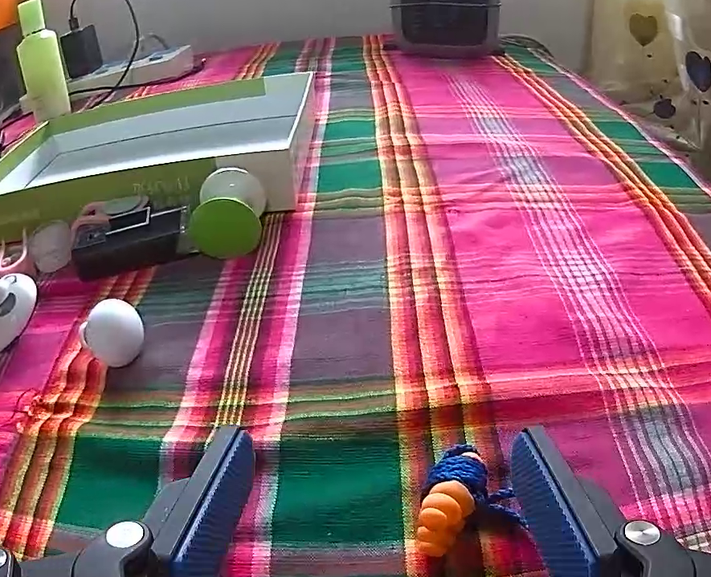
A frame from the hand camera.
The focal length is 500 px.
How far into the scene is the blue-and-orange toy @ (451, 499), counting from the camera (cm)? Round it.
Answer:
~12 cm.
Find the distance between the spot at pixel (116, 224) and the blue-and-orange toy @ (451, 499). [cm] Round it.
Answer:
~20 cm.
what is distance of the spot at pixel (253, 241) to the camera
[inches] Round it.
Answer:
~9 in.
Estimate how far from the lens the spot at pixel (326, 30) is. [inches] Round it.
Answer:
~27 in.
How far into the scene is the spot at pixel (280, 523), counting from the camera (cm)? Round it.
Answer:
~13 cm.
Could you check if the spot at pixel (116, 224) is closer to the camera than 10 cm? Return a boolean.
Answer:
False
